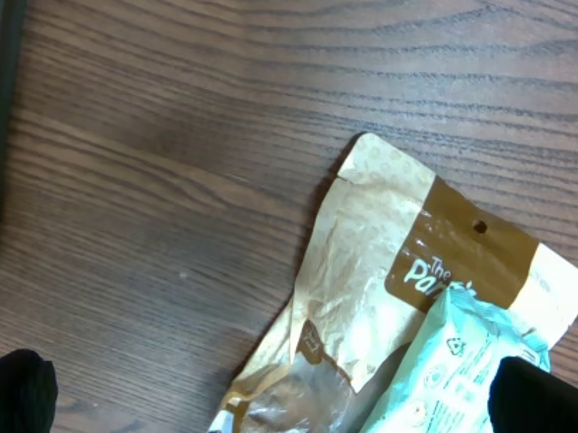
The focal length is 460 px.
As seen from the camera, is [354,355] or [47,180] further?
[47,180]

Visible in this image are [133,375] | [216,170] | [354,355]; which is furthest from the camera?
[133,375]

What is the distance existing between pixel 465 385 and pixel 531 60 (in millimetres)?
161

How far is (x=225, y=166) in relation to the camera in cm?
24.3

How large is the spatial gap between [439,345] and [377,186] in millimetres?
80

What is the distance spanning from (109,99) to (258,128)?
0.260ft

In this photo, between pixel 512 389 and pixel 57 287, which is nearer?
pixel 512 389

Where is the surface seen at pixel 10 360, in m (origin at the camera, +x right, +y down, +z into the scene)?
(-0.053, 0.027, 0.084)

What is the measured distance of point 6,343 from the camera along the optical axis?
267mm

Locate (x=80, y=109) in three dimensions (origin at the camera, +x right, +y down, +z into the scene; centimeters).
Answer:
(-11.0, -5.6, 23.6)

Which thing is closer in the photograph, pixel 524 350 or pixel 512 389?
pixel 512 389

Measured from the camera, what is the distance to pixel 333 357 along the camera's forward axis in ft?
0.741

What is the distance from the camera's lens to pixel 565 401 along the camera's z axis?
0.248ft

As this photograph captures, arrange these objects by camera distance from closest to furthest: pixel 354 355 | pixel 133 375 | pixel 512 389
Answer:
pixel 512 389
pixel 354 355
pixel 133 375

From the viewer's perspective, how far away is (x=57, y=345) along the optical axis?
0.267 metres

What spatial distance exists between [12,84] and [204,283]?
0.146m

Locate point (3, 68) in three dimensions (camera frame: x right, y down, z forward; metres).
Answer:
(-0.139, -0.072, 0.216)

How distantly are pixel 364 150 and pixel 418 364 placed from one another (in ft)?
0.342

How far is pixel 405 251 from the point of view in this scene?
22.2 centimetres

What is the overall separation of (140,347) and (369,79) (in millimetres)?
197

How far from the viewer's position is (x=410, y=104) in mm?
235

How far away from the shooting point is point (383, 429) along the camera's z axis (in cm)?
21.4

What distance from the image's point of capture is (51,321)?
10.39 inches
